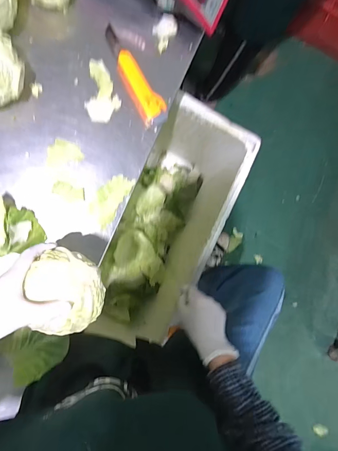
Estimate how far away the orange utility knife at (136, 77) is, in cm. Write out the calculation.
Edge pixels: (105, 29), (160, 117)
Actual size parallel to the image plane ≈ 19.6 cm
Apparent size = √((160 − 105)² + (117 − 29)²) = 104 px
Focal length ≈ 300 px
Distance from the camera = focal length × actual size / apparent size = 300 × 19.6 / 104 = 56.5 cm
